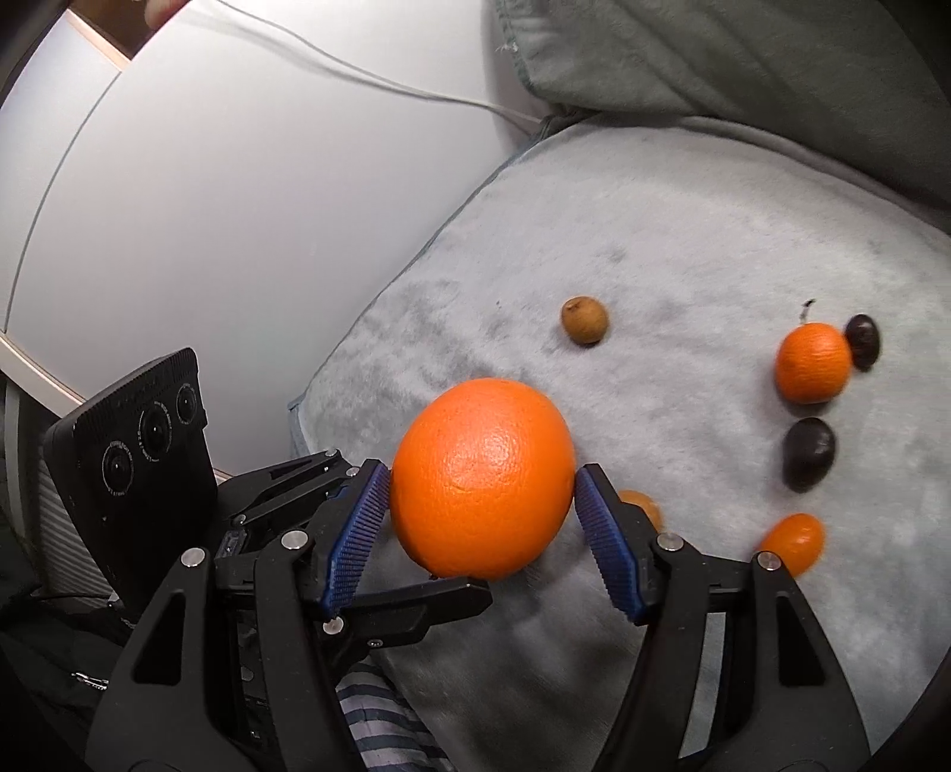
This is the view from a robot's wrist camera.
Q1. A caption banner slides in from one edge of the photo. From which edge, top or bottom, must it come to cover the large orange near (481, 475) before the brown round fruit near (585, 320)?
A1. Bottom

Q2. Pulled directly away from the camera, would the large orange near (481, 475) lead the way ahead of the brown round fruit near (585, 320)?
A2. No

